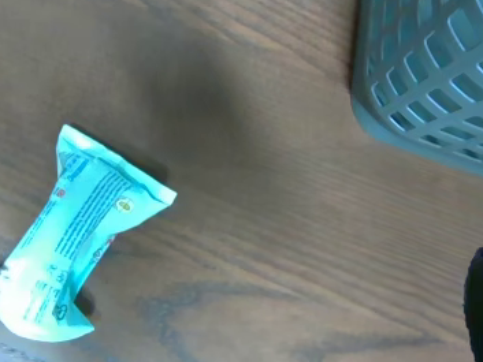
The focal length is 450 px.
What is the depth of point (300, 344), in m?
0.295
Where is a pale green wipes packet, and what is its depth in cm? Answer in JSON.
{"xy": [107, 196], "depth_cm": 25.9}
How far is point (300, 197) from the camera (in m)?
0.334
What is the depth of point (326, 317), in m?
0.305
